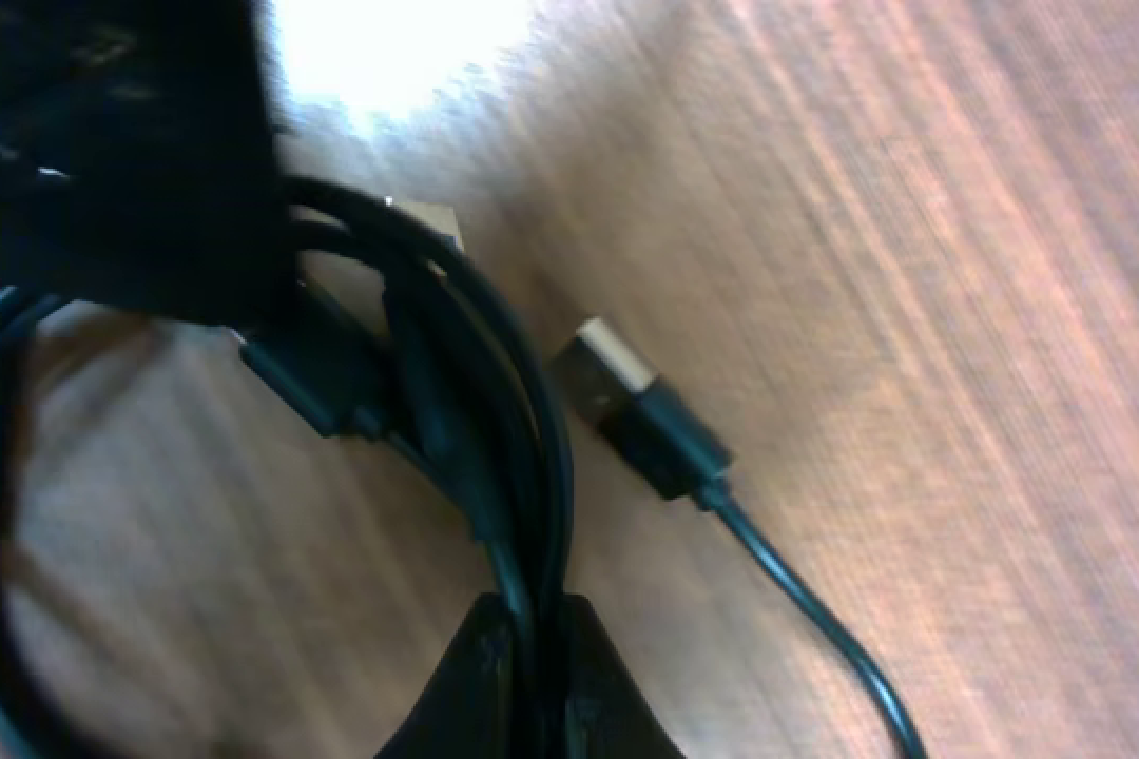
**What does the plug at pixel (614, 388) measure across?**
About 12 mm

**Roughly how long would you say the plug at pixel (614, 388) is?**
About 30 mm

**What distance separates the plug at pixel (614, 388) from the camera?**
About 102 mm

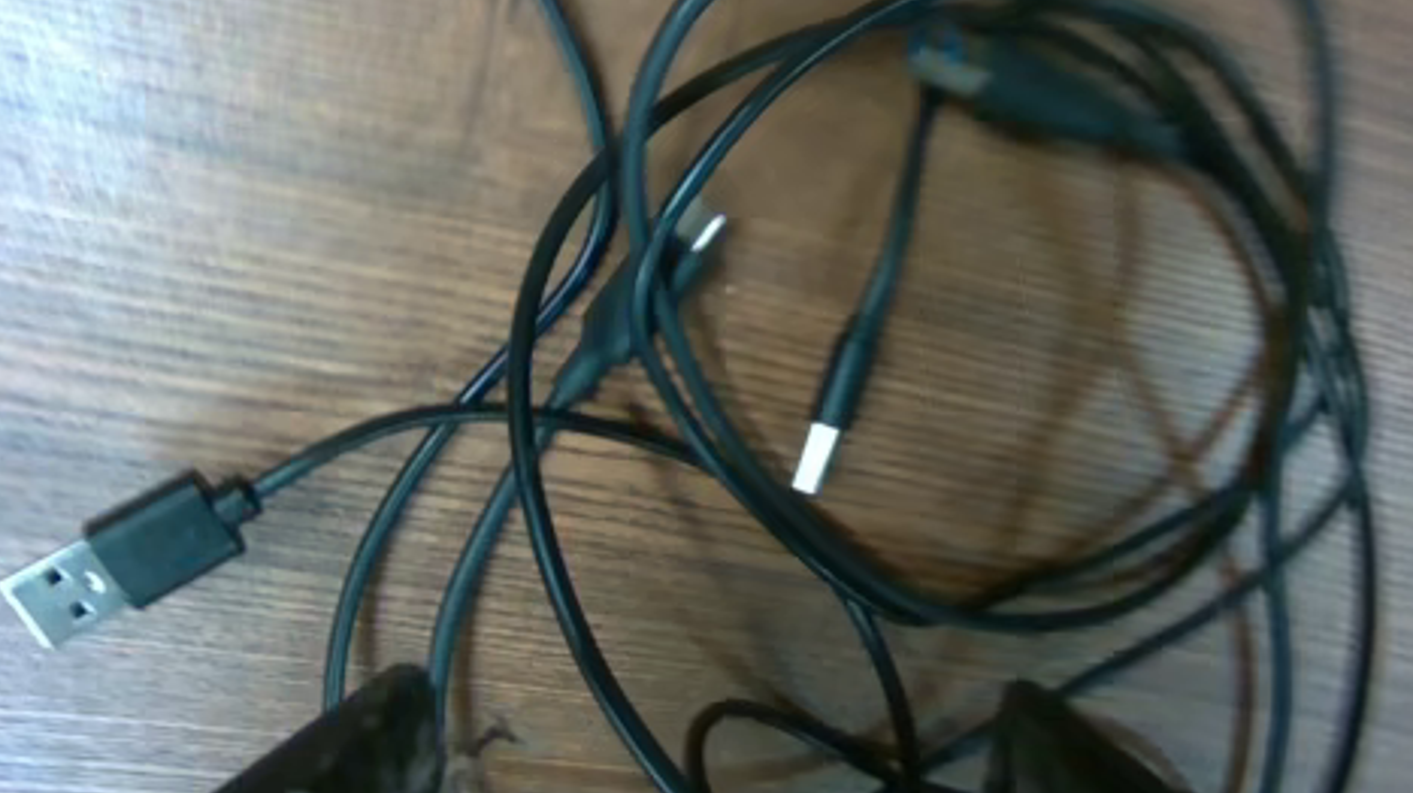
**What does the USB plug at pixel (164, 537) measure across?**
About 16 mm

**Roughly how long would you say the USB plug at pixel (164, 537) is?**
About 44 mm

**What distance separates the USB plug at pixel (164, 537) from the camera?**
About 160 mm

